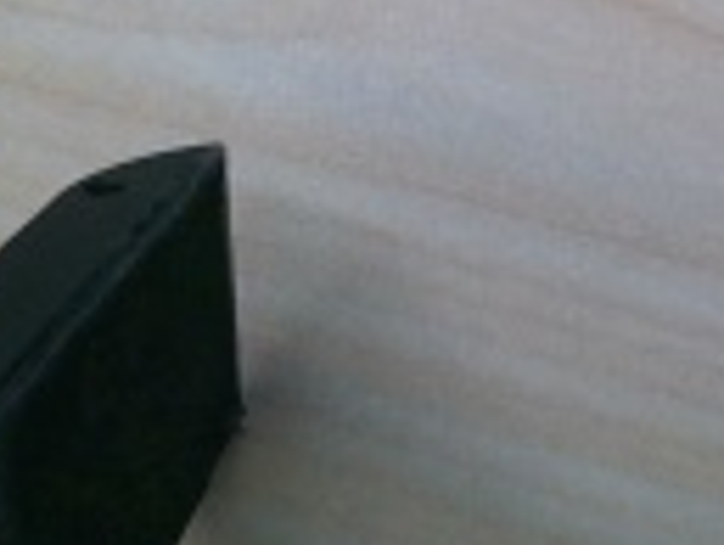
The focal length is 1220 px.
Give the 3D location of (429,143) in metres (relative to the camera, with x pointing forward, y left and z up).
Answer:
(0.115, -0.007, 0.012)

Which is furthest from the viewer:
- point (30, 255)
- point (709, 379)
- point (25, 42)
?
point (25, 42)

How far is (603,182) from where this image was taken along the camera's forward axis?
0.362 ft

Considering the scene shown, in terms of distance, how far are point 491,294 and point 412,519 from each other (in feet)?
0.07

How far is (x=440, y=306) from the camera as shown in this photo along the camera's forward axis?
108 millimetres

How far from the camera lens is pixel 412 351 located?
0.11m

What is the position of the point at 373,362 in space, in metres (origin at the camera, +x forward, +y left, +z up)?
(0.107, -0.001, -0.007)

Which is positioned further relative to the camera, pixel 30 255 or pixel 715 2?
pixel 715 2

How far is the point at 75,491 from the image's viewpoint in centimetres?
7.0

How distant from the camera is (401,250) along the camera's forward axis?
11.1cm

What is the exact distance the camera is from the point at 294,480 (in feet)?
0.34

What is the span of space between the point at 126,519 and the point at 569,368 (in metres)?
0.04

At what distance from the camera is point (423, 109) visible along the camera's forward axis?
11.6 centimetres

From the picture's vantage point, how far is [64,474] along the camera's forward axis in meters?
0.07

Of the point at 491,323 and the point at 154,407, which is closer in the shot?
the point at 154,407

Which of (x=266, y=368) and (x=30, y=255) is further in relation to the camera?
(x=266, y=368)

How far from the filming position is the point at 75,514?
7.0 cm

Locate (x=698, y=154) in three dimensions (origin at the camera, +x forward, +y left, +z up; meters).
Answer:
(0.110, -0.031, 0.011)

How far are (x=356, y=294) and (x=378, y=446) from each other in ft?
0.04

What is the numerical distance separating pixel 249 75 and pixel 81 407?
2.28 inches

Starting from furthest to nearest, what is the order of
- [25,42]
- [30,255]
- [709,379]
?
[25,42], [709,379], [30,255]

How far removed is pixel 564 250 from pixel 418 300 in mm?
14
